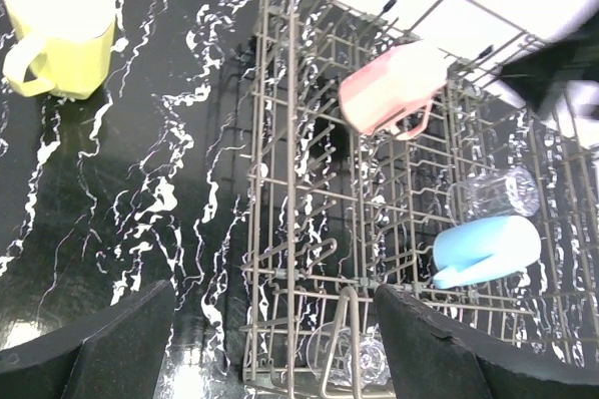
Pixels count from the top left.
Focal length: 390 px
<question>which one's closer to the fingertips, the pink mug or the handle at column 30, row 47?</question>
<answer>handle</answer>
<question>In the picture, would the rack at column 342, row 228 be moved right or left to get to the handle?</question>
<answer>left</answer>
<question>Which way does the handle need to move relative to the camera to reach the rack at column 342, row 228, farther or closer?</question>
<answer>farther</answer>
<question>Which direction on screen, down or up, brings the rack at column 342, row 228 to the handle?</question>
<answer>up</answer>
